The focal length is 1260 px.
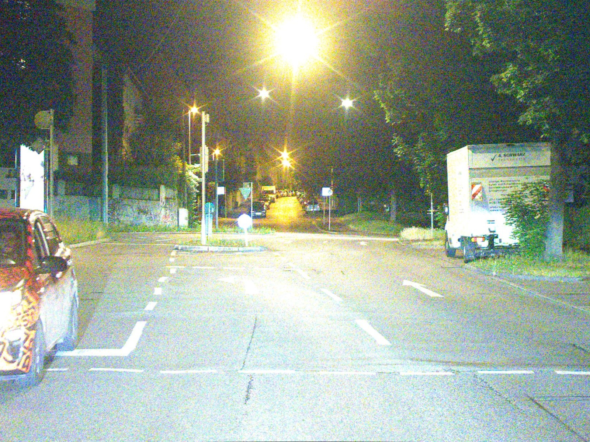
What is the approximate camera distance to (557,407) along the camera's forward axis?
31.7ft

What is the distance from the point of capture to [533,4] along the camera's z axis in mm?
25987

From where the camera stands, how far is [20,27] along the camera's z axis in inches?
1970

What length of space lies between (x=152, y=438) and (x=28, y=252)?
171 inches

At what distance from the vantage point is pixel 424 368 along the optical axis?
11.8 m

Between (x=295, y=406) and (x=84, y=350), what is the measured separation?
13.3 ft

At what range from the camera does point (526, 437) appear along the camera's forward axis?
8.40 m

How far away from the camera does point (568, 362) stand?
1247cm

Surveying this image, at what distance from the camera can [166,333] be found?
1480 centimetres

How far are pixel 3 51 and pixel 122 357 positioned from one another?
39270 mm

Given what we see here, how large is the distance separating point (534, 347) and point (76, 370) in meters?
5.26

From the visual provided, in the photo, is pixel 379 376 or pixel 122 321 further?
pixel 122 321

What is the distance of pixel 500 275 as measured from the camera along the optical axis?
90.4 feet

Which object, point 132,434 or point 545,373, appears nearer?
point 132,434

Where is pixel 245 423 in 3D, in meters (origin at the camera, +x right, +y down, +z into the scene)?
(-0.34, 1.40, 8.79)

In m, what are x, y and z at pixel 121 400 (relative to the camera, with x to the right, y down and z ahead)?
(-1.34, 1.39, 9.82)

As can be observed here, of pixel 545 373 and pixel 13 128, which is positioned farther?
pixel 13 128

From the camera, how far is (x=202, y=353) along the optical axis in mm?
12990

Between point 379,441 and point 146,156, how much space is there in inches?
2727

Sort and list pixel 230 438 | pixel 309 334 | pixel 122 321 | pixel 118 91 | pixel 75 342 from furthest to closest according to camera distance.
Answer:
1. pixel 118 91
2. pixel 122 321
3. pixel 309 334
4. pixel 75 342
5. pixel 230 438

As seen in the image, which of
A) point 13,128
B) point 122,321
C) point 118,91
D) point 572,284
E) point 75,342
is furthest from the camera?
point 118,91

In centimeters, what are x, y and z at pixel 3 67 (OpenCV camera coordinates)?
(-1114, -585, 4841)

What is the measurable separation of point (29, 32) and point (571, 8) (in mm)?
32457
